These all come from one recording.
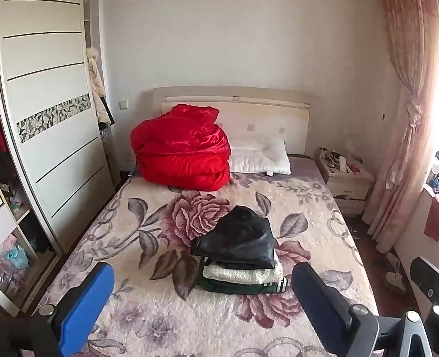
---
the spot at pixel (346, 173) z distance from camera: 1.51 meters
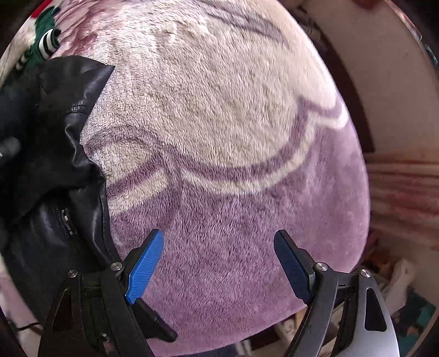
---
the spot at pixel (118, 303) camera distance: 0.05 meters
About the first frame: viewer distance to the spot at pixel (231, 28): 1.42 meters
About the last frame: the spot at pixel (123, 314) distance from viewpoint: 0.05 meters
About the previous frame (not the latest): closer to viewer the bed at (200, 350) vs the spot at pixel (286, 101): the bed at (200, 350)
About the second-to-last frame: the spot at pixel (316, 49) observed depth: 1.43 meters
